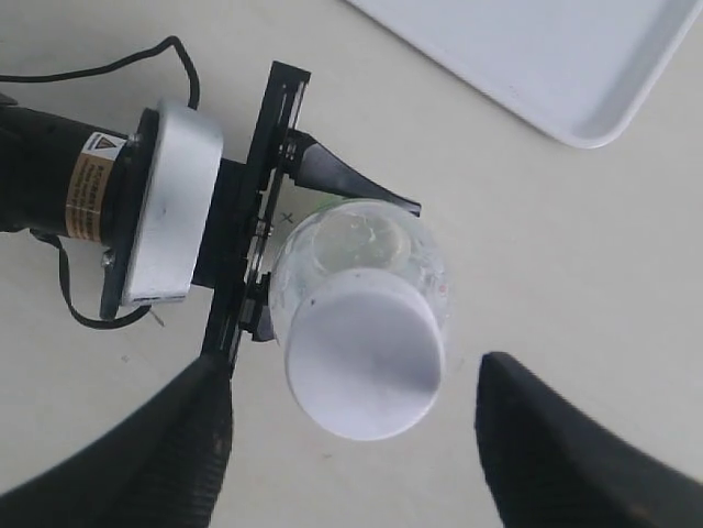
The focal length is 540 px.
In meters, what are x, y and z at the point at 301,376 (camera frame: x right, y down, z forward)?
(-0.011, 0.029, 0.118)

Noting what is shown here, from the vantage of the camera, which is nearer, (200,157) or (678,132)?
(200,157)

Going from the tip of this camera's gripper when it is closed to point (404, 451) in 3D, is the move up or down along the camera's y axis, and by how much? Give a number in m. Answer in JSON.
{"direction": "down", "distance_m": 0.104}

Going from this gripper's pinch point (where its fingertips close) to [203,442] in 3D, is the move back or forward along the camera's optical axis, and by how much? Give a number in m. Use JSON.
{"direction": "back", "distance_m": 0.021}

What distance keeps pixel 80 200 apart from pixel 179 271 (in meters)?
0.084

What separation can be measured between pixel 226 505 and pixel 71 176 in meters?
0.232

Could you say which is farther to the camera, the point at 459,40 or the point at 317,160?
the point at 459,40

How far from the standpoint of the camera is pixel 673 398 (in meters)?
0.365

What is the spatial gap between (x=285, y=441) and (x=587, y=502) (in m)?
0.311

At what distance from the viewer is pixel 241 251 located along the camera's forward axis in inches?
10.55

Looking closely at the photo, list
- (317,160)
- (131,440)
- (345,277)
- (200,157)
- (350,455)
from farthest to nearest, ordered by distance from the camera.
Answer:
(350,455)
(317,160)
(200,157)
(345,277)
(131,440)

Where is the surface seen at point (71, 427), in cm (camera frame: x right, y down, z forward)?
(-17.9, 11.9, 35.3)

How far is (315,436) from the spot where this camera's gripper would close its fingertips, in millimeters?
257

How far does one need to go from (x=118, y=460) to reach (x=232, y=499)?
1.028ft

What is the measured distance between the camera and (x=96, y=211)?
9.85 inches

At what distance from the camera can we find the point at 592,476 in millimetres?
72

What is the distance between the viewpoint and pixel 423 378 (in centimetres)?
11.9

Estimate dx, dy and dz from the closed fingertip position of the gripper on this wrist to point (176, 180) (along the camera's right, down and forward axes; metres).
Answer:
(-0.063, -0.055, 0.071)

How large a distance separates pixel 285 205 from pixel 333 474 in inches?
7.09

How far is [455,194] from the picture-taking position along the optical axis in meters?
0.366

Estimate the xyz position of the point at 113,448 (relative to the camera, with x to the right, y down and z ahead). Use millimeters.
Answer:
(-34, 30, 80)

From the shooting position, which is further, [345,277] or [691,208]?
[691,208]

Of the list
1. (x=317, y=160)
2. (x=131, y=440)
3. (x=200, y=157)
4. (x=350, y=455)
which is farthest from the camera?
(x=350, y=455)

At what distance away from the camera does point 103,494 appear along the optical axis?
6.7 cm

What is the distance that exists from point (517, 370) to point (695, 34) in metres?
0.378

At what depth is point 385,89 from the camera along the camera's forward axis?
14.44 inches

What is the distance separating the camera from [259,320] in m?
0.273
